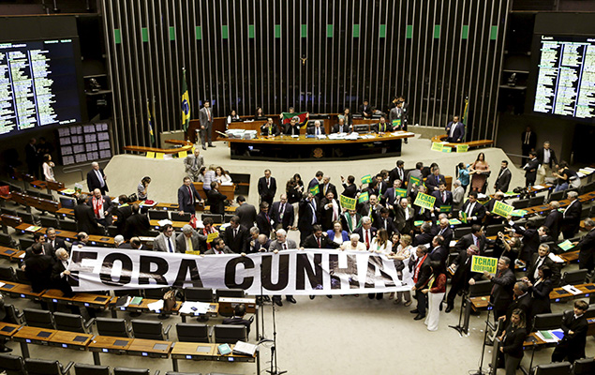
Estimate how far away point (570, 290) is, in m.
9.242
